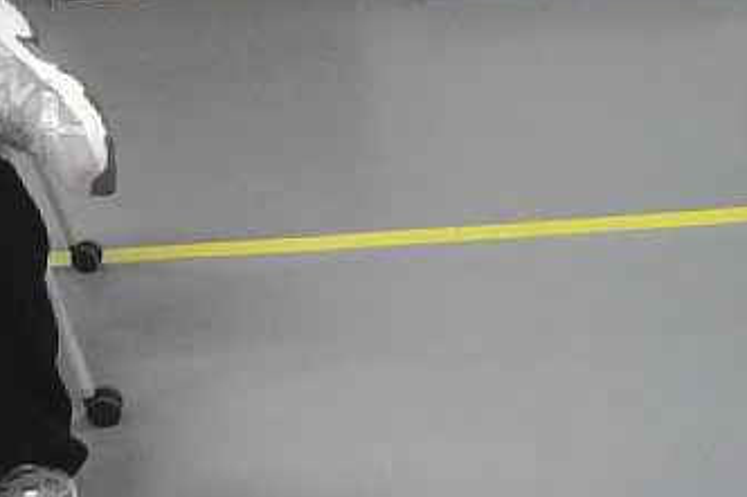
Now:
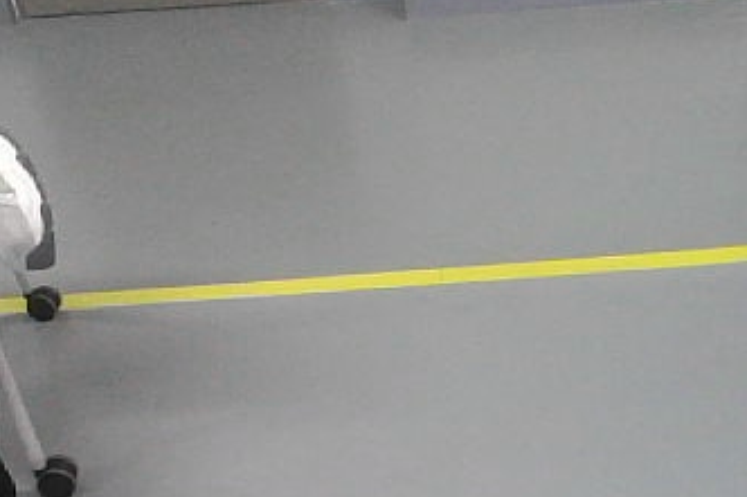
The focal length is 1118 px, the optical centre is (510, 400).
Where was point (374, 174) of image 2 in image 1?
[394, 143]
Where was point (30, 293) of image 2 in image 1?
[75, 246]
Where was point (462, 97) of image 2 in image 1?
[478, 73]
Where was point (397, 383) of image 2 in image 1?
[416, 328]
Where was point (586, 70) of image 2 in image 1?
[596, 49]
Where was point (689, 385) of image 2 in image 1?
[688, 330]
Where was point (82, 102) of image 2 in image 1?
[115, 77]
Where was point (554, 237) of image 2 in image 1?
[564, 199]
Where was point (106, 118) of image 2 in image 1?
[139, 91]
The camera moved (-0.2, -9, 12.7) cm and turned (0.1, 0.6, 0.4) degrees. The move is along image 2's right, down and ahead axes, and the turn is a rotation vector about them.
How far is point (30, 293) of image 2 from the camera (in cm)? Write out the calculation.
Same point in image 1: (75, 246)
Lens distortion: small
Corrected for the turn = (75, 246) rotated by (-0.1, -0.6, -0.4) degrees = (61, 250)
Shift in y = 250 - 293 = -43 px
Pixels from centre = 250 - 400 = -150 px
Depth = (focal length × move down - pixels from centre × move ahead) / shift = (1118 × (-9) - (-150) × 12.7) / (-43) = (-10062 - (-1905)) / (-43) = -8157 / (-43) = 189.7 cm
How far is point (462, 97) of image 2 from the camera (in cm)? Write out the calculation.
Same point in image 1: (478, 73)
Lens distortion: small
Corrected for the turn = (478, 73) rotated by (-0.1, -0.6, -0.4) degrees = (464, 75)
Shift in y = 75 - 97 = -22 px
Pixels from centre = 75 - 400 = -325 px
Depth = (focal length × move down - pixels from centre × move ahead) / shift = (1118 × (-9) - (-325) × 12.7) / (-22) = (-10062 - (-4127.5)) / (-22) = -5934.5 / (-22) = 269.8 cm
